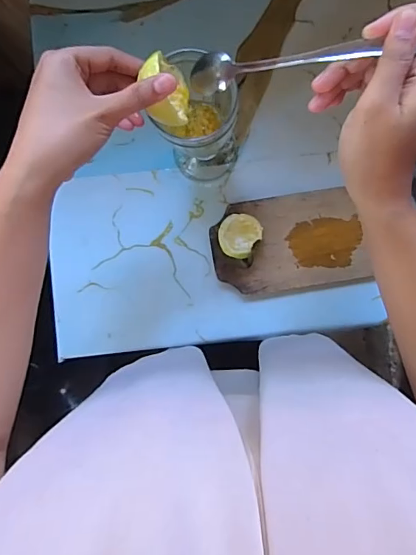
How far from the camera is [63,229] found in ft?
1.84

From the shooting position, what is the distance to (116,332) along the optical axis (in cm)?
57.5

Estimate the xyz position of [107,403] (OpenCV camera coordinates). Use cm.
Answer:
(-7.1, 8.7, 35.0)

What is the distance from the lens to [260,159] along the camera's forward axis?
544 mm

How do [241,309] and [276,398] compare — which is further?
[241,309]

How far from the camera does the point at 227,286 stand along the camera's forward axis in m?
0.55

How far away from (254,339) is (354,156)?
0.33 m

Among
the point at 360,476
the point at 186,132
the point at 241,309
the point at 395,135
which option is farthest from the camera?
the point at 241,309

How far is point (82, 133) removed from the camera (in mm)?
306

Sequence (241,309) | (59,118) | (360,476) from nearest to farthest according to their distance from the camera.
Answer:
(360,476) < (59,118) < (241,309)

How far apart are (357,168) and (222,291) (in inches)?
11.83

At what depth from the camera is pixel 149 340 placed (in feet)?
1.88

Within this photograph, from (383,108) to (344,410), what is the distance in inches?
7.14

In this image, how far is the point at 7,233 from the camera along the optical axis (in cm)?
31.2

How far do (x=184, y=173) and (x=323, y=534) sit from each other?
43.8 cm

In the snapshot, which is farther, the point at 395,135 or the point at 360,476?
the point at 395,135

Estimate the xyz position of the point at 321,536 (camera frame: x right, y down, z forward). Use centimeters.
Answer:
(4.7, 10.3, 19.5)

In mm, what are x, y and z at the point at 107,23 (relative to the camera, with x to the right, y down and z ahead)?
(-123, -317, 551)

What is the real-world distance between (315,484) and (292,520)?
23 millimetres

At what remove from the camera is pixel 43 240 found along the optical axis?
0.34 metres

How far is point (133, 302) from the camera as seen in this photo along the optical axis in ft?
1.88

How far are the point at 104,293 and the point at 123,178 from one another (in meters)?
0.14

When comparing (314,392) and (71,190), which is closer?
(314,392)
